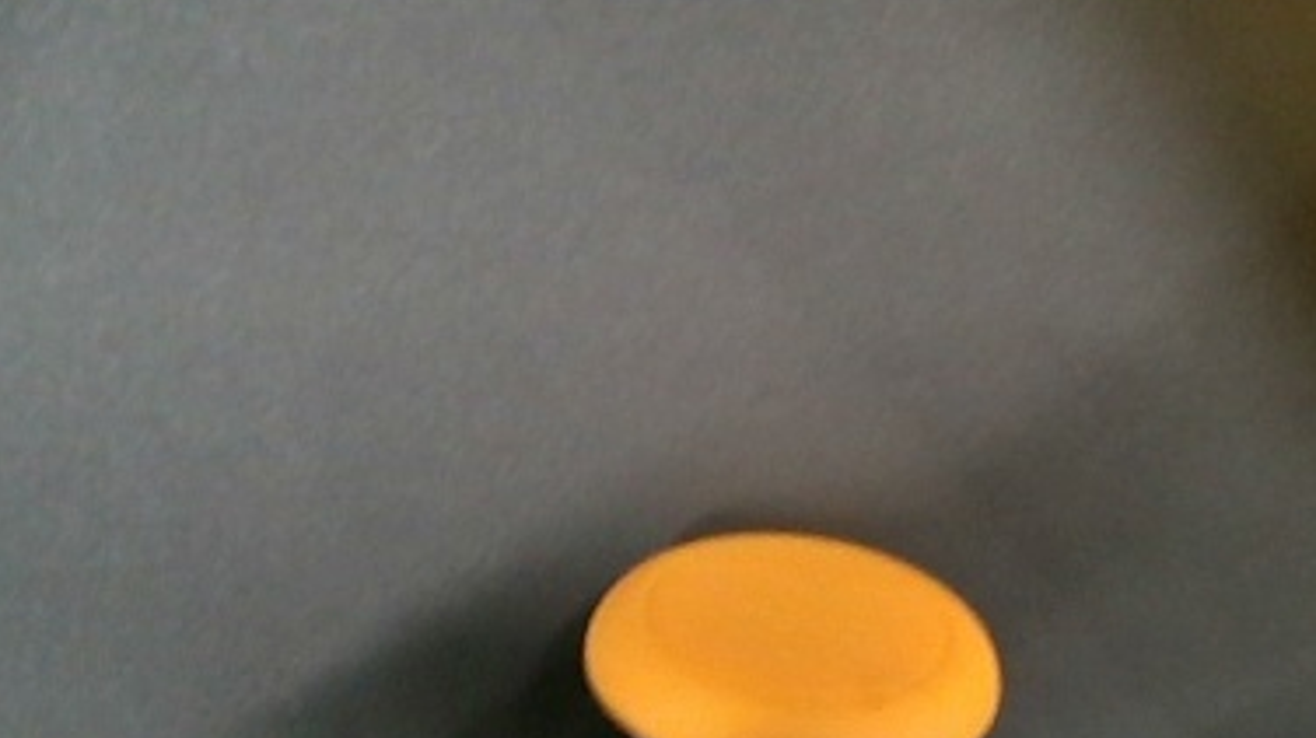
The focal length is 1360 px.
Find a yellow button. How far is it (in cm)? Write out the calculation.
Location: (796, 669)
Opposite edges: (586, 668), (999, 668)
Size in pixels = 999 - 586 = 413 px
True size ≈ 3.5 cm
Depth = focal length * true size / size in pixels = 1360 * 3.5 / 413 = 11.5 cm
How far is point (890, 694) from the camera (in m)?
0.11
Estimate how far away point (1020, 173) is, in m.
0.13
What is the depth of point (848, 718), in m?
0.11
